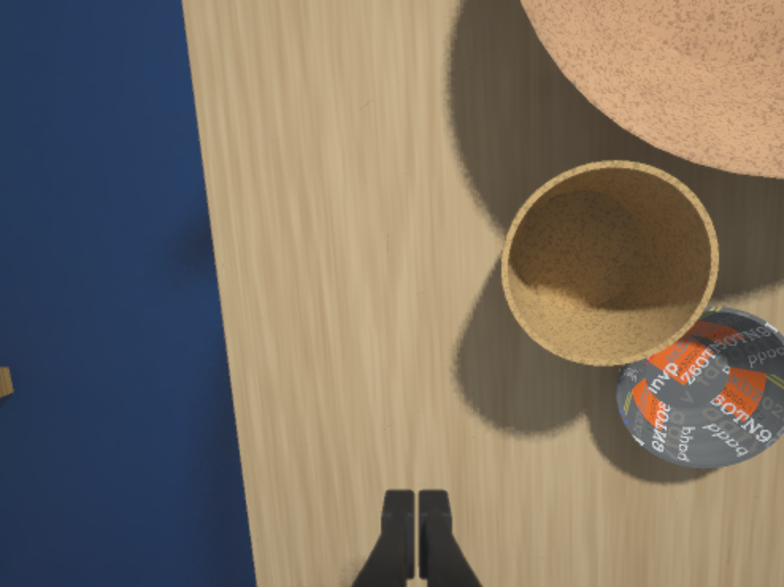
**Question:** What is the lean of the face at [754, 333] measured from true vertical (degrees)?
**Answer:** 34 degrees.

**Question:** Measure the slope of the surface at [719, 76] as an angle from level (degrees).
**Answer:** 52 degrees.

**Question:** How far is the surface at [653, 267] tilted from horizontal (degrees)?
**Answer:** 80 degrees.

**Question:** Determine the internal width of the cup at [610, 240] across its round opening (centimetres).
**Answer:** 8.0 cm.

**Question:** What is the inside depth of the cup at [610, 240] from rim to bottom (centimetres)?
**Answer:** 7.4 cm.

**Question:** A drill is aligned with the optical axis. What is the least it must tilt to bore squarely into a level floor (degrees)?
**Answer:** 15 degrees.

